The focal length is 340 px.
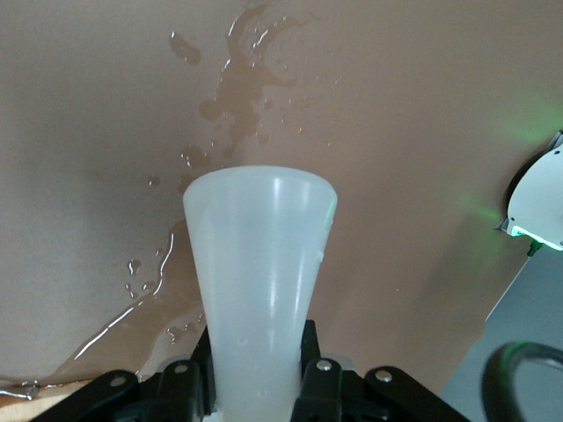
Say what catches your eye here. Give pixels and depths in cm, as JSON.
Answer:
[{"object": "sauce", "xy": [239, 88], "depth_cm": 30.3}]

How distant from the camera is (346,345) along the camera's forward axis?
1.958ft

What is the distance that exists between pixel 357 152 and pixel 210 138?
173 millimetres

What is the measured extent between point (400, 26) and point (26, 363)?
0.515 meters

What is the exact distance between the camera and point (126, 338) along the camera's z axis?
15.27 inches

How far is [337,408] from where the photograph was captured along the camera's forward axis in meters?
0.089

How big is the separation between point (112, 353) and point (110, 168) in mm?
230

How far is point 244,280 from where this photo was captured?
4.80 inches

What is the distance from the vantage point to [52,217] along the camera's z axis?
0.291 m

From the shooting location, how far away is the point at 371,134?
1.281 feet

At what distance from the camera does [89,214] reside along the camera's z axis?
0.993 ft

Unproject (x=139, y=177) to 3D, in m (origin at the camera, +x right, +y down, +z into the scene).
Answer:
(-0.130, -0.032, 0.305)

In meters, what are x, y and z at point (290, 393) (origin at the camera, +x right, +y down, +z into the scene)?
(0.003, 0.065, 0.121)

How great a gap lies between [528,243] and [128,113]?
0.779m

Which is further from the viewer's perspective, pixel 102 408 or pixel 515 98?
pixel 515 98

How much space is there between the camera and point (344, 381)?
112 mm

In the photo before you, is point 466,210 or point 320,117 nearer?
point 320,117

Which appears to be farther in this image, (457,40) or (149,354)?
(149,354)
